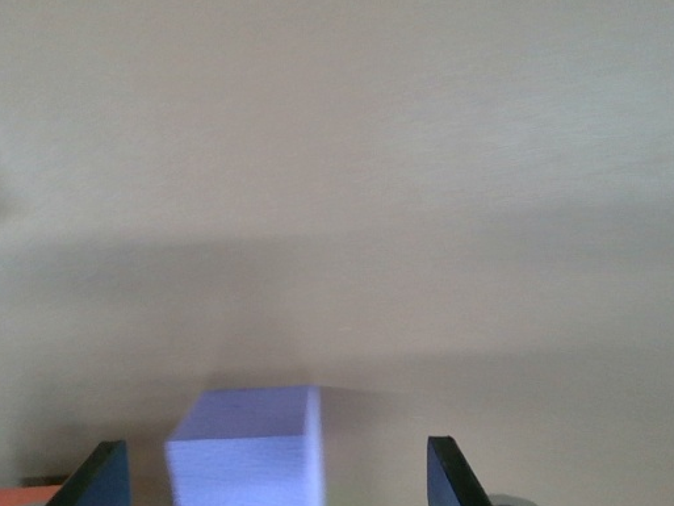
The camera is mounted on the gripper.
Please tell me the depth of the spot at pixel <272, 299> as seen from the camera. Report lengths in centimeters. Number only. 25.7
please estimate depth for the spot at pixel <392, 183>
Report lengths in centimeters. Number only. 25.3
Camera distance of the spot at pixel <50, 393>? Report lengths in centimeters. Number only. 26.2
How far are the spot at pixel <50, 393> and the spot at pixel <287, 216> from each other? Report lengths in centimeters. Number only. 15.9
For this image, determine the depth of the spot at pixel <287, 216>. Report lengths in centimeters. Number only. 25.3
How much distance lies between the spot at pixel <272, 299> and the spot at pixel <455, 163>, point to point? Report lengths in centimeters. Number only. 11.3
